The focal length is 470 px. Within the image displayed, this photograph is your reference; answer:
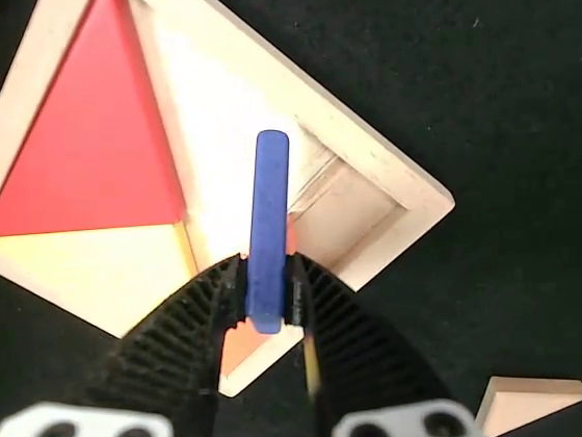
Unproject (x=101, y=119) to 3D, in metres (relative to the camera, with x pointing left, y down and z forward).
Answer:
(0.053, -0.028, 0.132)

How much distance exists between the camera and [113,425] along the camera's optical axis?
0.075m

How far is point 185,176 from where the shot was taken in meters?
0.148

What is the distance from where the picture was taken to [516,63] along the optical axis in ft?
0.417

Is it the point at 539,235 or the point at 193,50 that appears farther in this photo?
the point at 539,235

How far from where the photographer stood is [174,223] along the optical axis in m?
0.149

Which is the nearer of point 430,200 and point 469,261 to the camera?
point 430,200

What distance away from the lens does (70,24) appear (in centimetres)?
12.0

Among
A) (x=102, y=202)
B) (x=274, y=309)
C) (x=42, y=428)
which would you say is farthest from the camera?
(x=102, y=202)

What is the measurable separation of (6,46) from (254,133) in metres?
0.073

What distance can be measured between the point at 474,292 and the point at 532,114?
6.6 centimetres

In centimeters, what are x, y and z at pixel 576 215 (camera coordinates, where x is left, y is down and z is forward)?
(-9.1, -0.1, 15.1)

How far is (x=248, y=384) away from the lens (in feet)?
0.660

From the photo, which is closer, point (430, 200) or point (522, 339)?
point (430, 200)

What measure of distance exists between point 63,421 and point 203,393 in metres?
0.022

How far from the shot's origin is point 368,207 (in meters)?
0.150

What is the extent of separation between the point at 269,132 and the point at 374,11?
42 mm

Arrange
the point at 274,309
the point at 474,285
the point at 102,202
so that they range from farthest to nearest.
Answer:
the point at 474,285 > the point at 102,202 > the point at 274,309

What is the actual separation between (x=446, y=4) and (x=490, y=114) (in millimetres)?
34

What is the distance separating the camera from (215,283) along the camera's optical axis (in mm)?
116

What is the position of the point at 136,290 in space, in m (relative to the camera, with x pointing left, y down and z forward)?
(0.055, 0.026, 0.168)

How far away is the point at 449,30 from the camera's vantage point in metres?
0.123

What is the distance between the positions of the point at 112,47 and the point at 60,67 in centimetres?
1.6
